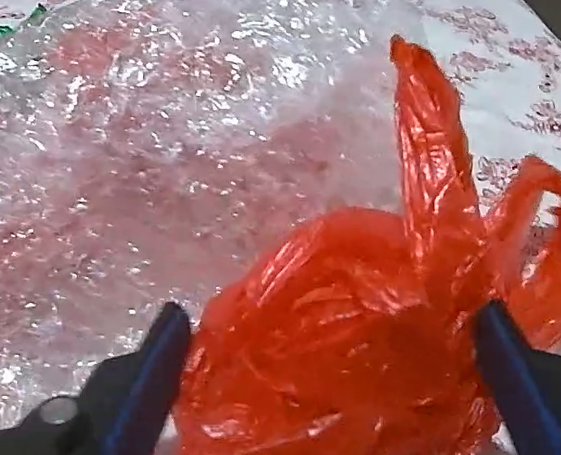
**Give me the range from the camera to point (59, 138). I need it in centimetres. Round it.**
I'd say 13 centimetres.

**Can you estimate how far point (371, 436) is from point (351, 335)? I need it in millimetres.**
approx 23 millimetres

